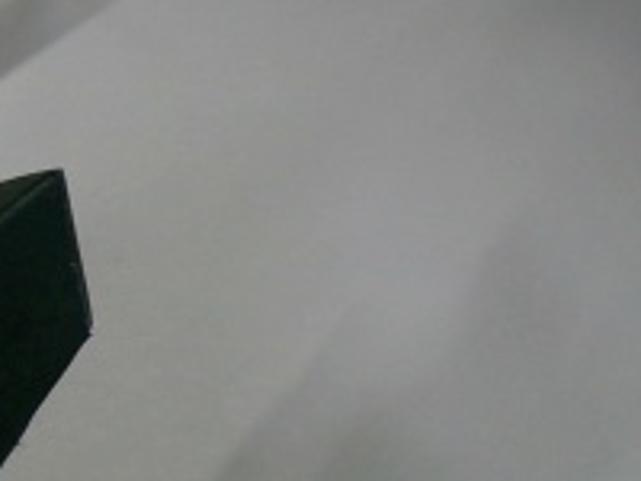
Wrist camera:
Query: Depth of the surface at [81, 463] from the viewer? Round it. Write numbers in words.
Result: fourteen centimetres
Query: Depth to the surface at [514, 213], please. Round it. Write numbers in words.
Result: seventeen centimetres
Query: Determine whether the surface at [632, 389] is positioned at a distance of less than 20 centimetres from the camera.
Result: yes
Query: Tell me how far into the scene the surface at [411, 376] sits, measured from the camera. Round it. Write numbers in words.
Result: fifteen centimetres
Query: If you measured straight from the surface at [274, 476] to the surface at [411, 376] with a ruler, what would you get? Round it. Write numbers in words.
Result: three centimetres
